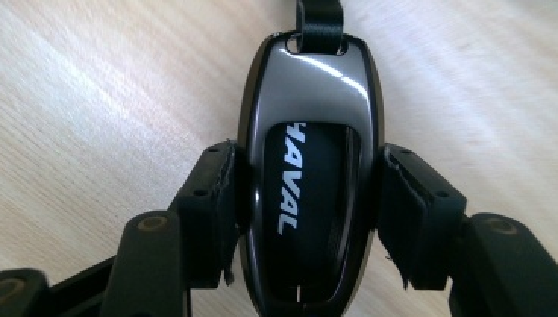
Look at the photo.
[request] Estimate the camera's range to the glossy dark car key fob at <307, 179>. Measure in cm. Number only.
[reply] 8.4
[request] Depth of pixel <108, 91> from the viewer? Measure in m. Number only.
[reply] 0.120
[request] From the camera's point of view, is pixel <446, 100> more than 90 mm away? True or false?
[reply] True.
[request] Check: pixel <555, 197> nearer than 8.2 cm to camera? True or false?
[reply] False.
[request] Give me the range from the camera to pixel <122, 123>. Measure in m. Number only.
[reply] 0.123
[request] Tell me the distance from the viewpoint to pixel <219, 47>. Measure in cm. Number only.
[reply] 11.8
